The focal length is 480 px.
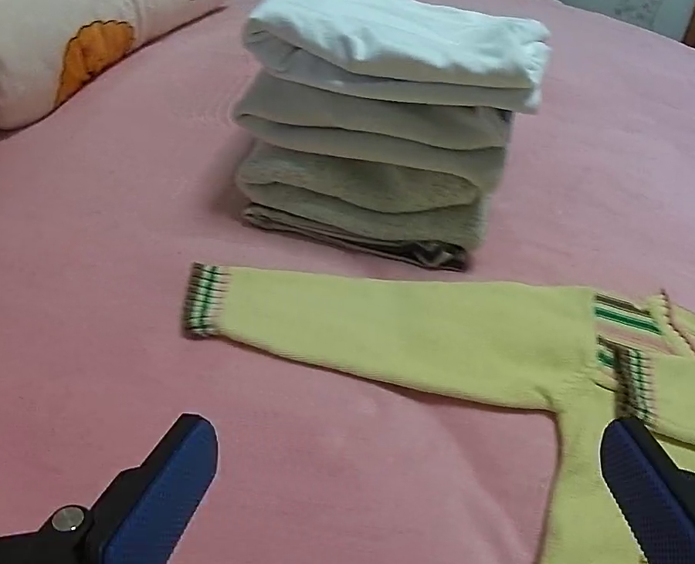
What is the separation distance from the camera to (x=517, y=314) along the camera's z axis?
1.195ft

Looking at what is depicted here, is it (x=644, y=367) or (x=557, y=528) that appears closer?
(x=557, y=528)

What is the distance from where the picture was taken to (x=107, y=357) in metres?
0.34

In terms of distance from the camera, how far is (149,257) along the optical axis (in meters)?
0.41

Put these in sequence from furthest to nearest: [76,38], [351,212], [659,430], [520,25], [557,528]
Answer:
1. [76,38]
2. [351,212]
3. [520,25]
4. [659,430]
5. [557,528]

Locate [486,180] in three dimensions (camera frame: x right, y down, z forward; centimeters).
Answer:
(11.6, -8.6, 38.3)

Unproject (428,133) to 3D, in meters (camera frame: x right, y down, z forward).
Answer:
(0.064, -0.123, 0.374)

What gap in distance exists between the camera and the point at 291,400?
12.72 inches

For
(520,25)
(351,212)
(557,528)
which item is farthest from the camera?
(351,212)

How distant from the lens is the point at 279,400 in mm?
323

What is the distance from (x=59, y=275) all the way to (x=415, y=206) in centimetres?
34.3

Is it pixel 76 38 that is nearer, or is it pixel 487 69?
pixel 487 69

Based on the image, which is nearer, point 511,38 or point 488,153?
point 511,38

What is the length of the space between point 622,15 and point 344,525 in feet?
7.65

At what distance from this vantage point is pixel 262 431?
306mm

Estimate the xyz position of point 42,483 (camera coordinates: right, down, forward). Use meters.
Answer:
(-0.223, 0.140, 0.266)

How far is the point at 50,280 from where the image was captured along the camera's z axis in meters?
0.39

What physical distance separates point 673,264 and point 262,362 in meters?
0.43

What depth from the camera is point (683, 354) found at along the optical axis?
0.34 m

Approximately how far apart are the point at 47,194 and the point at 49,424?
296mm

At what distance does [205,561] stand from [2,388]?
0.23 m

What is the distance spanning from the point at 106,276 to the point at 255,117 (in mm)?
198

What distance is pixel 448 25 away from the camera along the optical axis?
0.35 m
